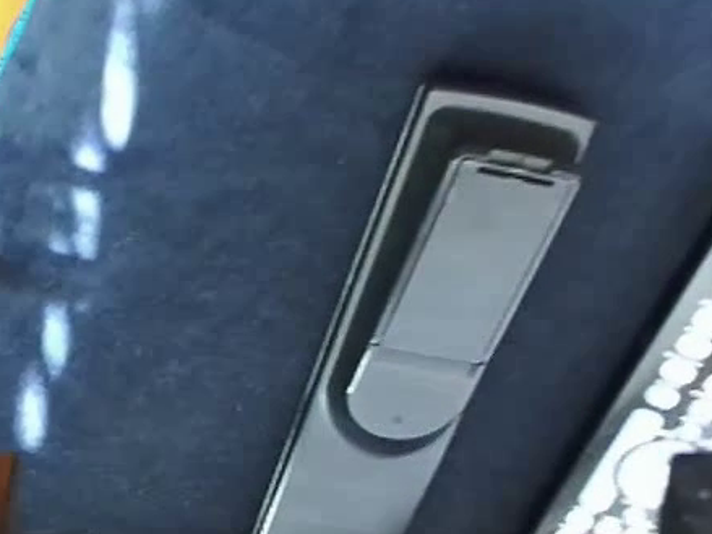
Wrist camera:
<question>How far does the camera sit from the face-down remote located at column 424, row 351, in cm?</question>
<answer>Around 36.9 centimetres.</answer>
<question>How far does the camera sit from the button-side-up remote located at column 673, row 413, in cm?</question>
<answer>Around 40.2 centimetres.</answer>
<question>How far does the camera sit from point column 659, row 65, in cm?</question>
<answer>Around 36.6 centimetres.</answer>
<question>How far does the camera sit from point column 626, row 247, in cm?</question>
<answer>Around 38.9 centimetres.</answer>
